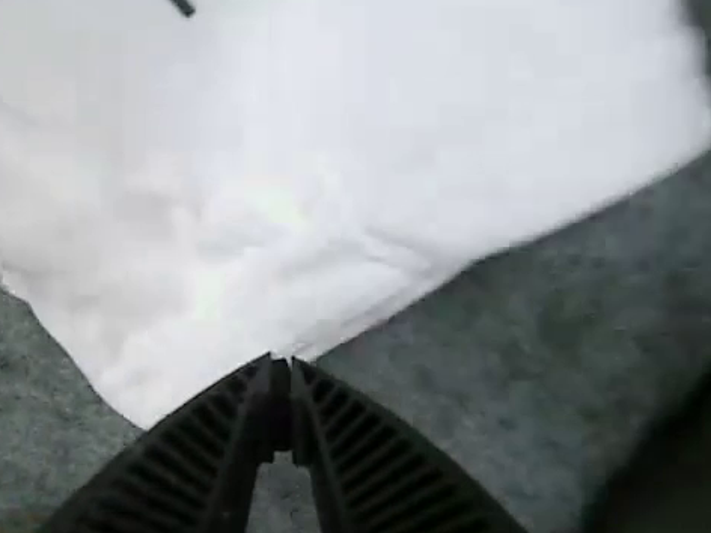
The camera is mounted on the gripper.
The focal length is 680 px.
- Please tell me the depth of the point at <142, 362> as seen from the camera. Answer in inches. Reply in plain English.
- I'd say 7.1 inches.
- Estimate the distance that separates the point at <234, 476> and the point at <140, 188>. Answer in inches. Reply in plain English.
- roughly 3.2 inches
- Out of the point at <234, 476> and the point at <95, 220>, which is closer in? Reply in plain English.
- That's the point at <234, 476>.
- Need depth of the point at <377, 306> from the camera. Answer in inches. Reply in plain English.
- 6.7 inches.
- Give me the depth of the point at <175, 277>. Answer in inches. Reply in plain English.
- About 6.7 inches.
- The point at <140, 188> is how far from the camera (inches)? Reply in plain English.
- 6.2 inches from the camera.
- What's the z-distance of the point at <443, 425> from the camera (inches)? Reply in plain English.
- I'd say 7.4 inches.
